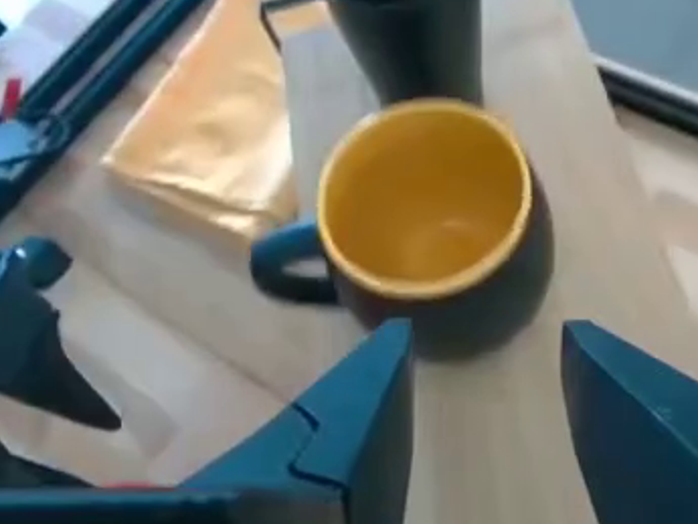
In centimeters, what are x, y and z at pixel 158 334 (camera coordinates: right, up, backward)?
(-15.1, -5.9, -56.5)

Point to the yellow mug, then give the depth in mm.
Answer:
(429,227), 313 mm

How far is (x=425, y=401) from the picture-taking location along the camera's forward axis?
33.4cm

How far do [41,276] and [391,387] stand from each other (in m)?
0.363

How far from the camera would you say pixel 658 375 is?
80 mm

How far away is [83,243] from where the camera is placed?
0.625 meters

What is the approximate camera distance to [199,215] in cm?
58.1

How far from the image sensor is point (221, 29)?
658 millimetres

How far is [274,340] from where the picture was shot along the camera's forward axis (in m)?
0.533

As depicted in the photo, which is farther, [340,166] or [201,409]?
[201,409]

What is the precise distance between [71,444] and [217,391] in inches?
4.72

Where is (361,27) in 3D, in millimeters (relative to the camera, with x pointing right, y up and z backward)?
(6, 107, -299)

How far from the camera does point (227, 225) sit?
1.858ft

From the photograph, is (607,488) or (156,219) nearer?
(607,488)

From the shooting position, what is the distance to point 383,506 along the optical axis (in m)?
0.075

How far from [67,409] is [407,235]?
0.753ft

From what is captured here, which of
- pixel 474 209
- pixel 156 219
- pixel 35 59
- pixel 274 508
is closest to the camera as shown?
pixel 274 508

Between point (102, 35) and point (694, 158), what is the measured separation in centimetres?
59.6
